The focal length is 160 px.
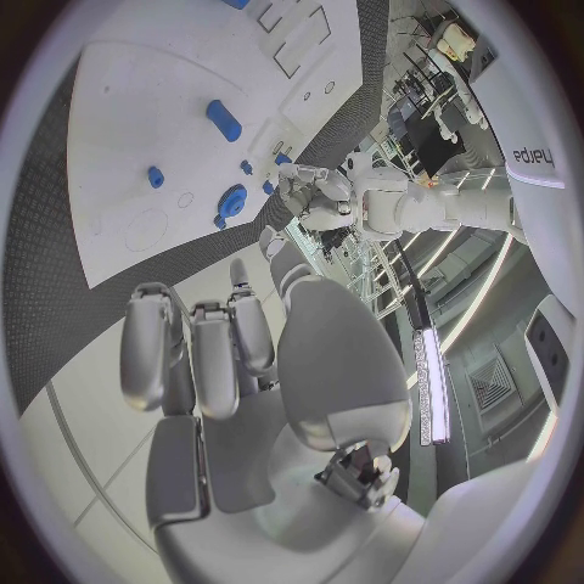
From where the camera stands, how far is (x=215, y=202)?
252mm

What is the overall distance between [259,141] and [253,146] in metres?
0.011

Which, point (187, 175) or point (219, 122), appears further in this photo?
point (187, 175)

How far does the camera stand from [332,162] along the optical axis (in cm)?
51.9

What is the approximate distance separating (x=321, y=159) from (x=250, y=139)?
32.9 centimetres

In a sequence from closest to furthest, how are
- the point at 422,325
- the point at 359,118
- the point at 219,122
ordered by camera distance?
the point at 219,122, the point at 359,118, the point at 422,325

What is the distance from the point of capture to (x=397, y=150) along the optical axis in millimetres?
2814

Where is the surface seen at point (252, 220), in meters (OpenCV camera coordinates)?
(-0.097, -0.166, 0.448)

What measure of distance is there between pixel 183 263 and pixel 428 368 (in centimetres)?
82.2

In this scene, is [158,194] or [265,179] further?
[265,179]

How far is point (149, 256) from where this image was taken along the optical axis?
202 millimetres

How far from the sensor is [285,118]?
19.5 cm

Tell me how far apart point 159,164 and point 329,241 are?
5.601 ft

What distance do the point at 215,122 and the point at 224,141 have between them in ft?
0.218

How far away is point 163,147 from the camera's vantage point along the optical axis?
106 mm

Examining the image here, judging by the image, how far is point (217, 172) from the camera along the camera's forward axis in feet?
0.651

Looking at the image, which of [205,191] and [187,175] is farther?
[205,191]

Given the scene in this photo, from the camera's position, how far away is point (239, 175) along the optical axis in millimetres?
244

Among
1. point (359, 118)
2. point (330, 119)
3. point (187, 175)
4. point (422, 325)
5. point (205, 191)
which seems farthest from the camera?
point (422, 325)

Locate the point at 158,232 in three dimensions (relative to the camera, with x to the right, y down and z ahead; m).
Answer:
(-0.185, -0.069, 0.189)

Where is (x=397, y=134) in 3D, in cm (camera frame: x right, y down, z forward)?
(130.4, -148.9, 130.7)

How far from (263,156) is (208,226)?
0.492 ft

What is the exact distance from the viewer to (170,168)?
13.2cm
